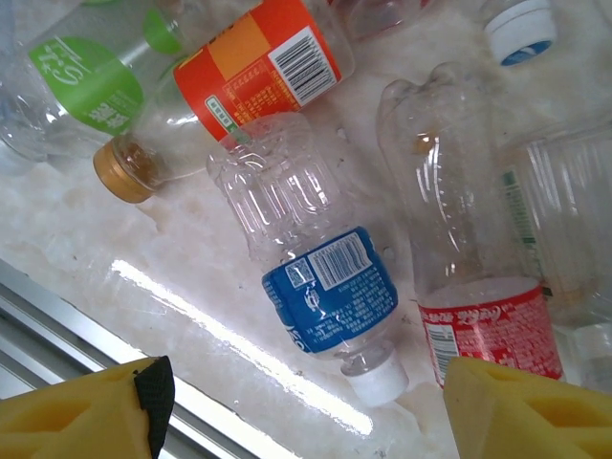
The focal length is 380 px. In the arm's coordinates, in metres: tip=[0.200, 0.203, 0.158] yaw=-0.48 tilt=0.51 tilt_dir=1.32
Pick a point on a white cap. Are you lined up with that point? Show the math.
White cap: at (374, 380)
Spot straight below the gripper: (330, 315)
Gap right in the picture ≈ 0.021 m
Gap up in the picture ≈ -0.035 m
Picture right, in the arm's axes = (cos(yaw), sin(yaw)) = (cos(-0.48), sin(-0.48)) = (0.887, -0.462)
Picture up, in the arm's axes = (-sin(yaw), cos(yaw)) = (0.462, 0.887)
Move = gap right × picture right + gap up × picture up = 0.021 × (0.887, -0.462) + (-0.035) × (0.462, 0.887) = (0.002, -0.041) m
New position = tip + move = (0.200, 0.203) + (0.002, -0.041) = (0.202, 0.162) m
Distance to move = √(0.002² + (-0.041)²) = 0.041 m
Lined up (within 0.02 m)? 0.041 ≥ 0.02, so no
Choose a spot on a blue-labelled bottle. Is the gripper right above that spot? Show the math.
Blue-labelled bottle: at (319, 277)
Spot straight below the gripper: (330, 315)
Gap right in the picture ≈ -0.005 m
Gap up in the picture ≈ 0.018 m
Picture right, in the arm's axes = (cos(yaw), sin(yaw)) = (cos(-0.48), sin(-0.48)) = (0.887, -0.462)
Picture up, in the arm's axes = (-sin(yaw), cos(yaw)) = (0.462, 0.887)
Move = gap right × picture right + gap up × picture up = -0.005 × (0.887, -0.462) + 0.018 × (0.462, 0.887) = (0.004, 0.018) m
New position = tip + move = (0.200, 0.203) + (0.004, 0.018) = (0.204, 0.221) m
Distance to move = √(0.004² + 0.018²) = 0.018 m
Lined up (within 0.02 m)? 0.018 < 0.02, so yes
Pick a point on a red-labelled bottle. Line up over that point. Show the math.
Red-labelled bottle: at (478, 325)
Spot straight below the gripper: (330, 315)
Gap right in the picture ≈ 0.069 m
Gap up in the picture ≈ -0.005 m
Picture right, in the arm's axes = (cos(yaw), sin(yaw)) = (cos(-0.48), sin(-0.48)) = (0.887, -0.462)
Picture up, in the arm's axes = (-sin(yaw), cos(yaw)) = (0.462, 0.887)
Move = gap right × picture right + gap up × picture up = 0.069 × (0.887, -0.462) + (-0.005) × (0.462, 0.887) = (0.059, -0.036) m
New position = tip + move = (0.200, 0.203) + (0.059, -0.036) = (0.259, 0.167) m
Distance to move = √(0.059² + (-0.036)²) = 0.069 m
Lined up to begin with (within 0.02 m)? 0.069 ≥ 0.02, so no
